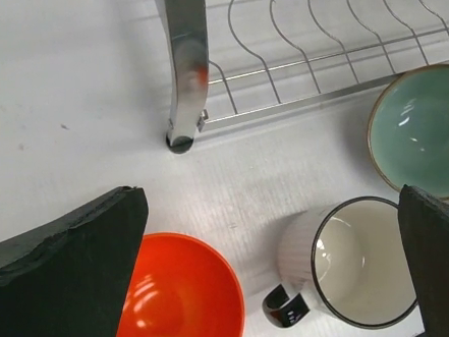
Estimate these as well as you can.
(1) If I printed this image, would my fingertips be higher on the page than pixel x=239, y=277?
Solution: yes
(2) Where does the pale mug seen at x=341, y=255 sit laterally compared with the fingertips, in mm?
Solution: 60 mm right
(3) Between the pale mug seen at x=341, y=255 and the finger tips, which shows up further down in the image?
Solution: the pale mug seen at x=341, y=255
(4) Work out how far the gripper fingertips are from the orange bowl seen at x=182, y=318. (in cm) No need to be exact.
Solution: 23 cm
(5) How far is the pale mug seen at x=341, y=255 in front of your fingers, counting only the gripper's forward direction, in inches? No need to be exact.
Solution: 4 in
